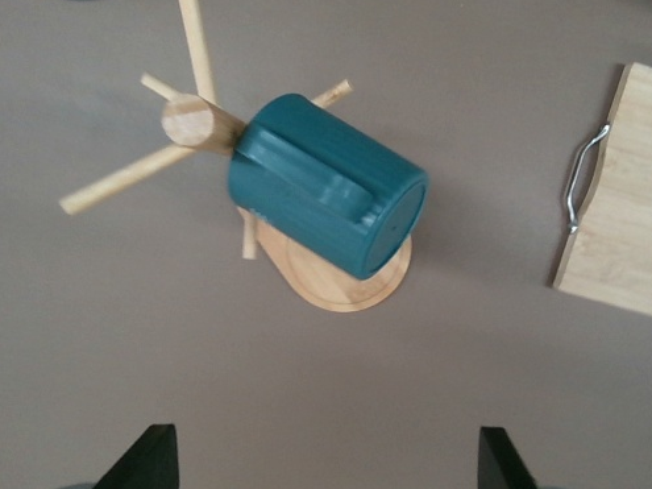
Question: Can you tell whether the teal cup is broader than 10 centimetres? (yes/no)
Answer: no

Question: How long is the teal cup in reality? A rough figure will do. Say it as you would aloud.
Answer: twelve centimetres

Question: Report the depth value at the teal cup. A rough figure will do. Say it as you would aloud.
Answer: twenty-six centimetres

